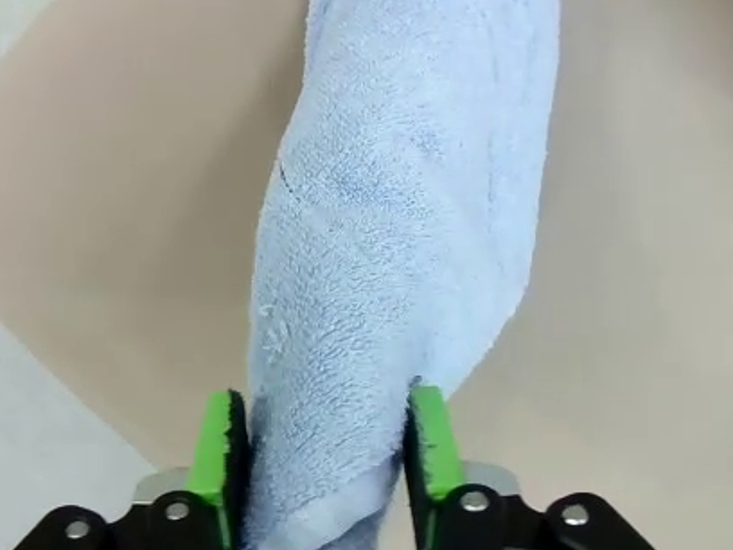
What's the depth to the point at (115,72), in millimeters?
256 mm
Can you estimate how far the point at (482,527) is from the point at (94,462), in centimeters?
141.4 cm
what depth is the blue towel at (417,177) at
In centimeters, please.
16.2 cm
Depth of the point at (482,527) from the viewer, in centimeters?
10.1 cm
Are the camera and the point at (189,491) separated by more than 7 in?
no
